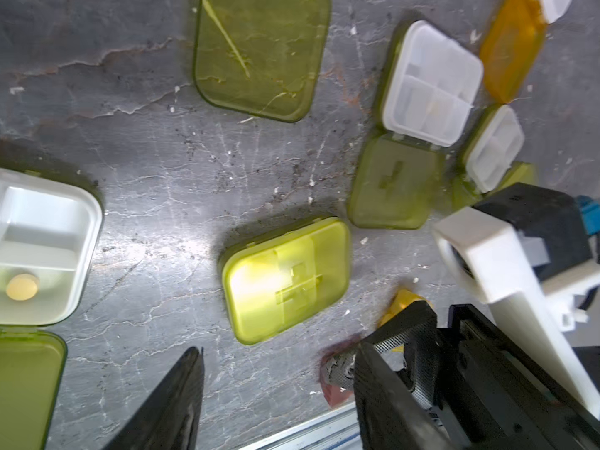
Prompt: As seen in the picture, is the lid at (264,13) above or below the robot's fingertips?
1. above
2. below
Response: 1. above

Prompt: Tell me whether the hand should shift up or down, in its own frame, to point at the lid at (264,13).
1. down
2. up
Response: 2. up

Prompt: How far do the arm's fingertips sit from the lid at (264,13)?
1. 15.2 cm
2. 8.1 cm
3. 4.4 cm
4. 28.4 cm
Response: 1. 15.2 cm

